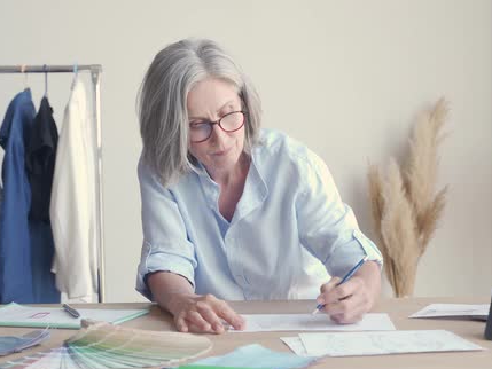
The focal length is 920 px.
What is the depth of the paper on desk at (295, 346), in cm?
167.4
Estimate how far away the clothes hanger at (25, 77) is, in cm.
350.4
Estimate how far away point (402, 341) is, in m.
1.689
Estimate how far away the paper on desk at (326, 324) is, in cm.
188.6
